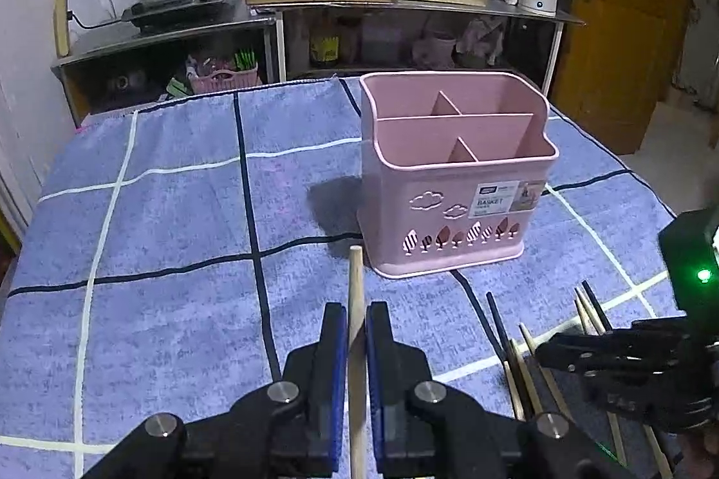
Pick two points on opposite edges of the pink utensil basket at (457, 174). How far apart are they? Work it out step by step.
Real size: about 17.3 cm
Opposite edges: (456, 269), (460, 71)
Apparent size = sqrt((460 - 456)^2 + (269 - 71)^2) = 198 px
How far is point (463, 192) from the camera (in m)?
0.283
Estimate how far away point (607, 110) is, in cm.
161.1
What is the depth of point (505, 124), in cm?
30.7
